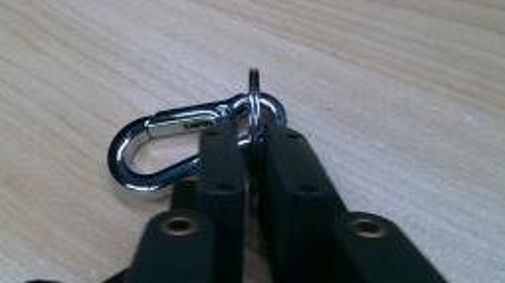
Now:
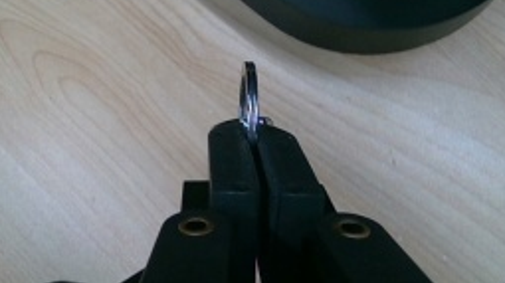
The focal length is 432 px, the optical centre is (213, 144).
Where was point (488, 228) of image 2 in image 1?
out of view
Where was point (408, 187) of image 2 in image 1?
[452, 28]
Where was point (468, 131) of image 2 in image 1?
out of view
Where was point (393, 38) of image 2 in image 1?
out of view
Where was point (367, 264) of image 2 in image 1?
on the gripper
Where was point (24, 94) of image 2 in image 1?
out of view
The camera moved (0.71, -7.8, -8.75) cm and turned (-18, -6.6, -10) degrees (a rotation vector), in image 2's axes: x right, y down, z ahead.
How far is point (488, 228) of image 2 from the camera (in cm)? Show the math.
Same point in image 1: out of view, so can't triangulate
Estimated depth: about 18.8 cm
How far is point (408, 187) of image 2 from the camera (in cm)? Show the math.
Same point in image 1: (452, 28)
Lens distortion: small
Corrected for the turn = (452, 28) rotated by (18, 6.6, 10) degrees = (597, -92)
Shift in y = -92 - 187 = -279 px
Pixels from centre = -92 - 144 = -236 px
Depth = (focal length * move down - pixels from centre * move ahead) / shift = (432 * (-7.8) - (-236) * (-8.75)) / (-279) = (-3369.6 - 2065) / (-279) = -5434.6 / (-279) = 19.5 cm
